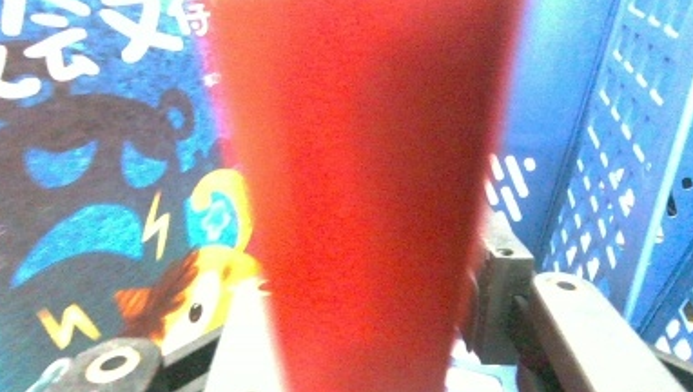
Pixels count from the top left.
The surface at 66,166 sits 0.104m from the camera.
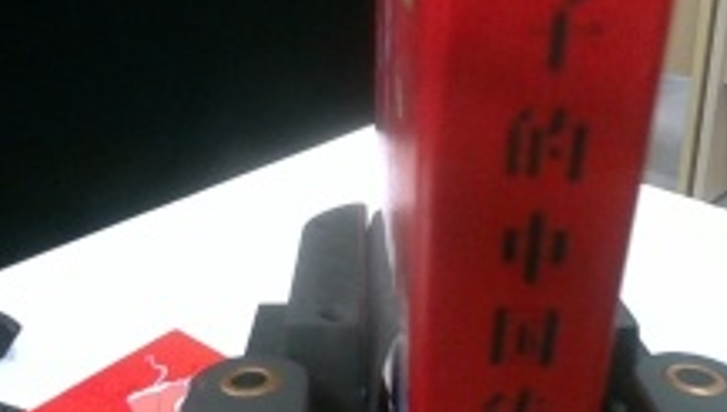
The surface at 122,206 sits 1.261m from the camera.
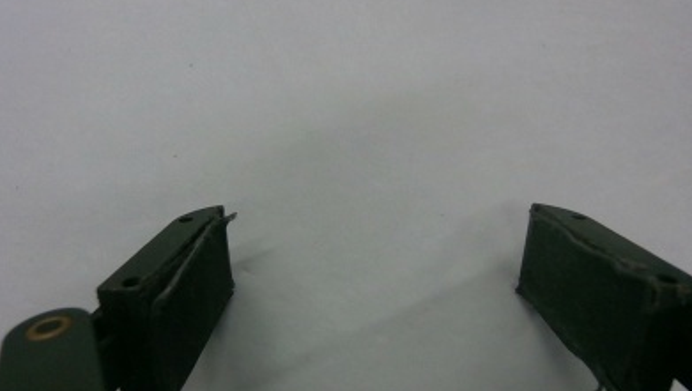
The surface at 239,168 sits 0.121m from the camera.
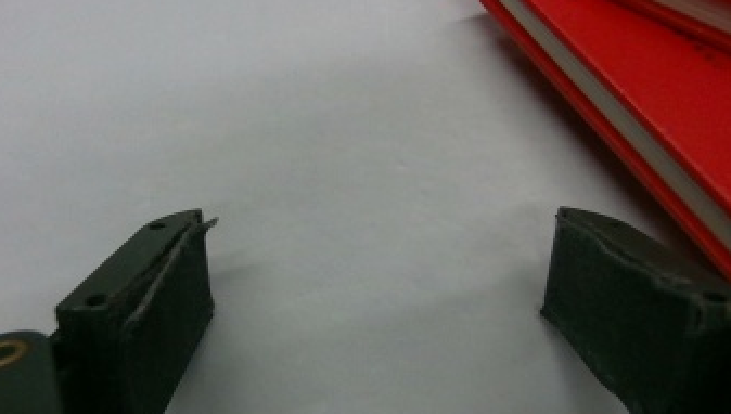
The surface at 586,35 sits 0.112m from the camera.
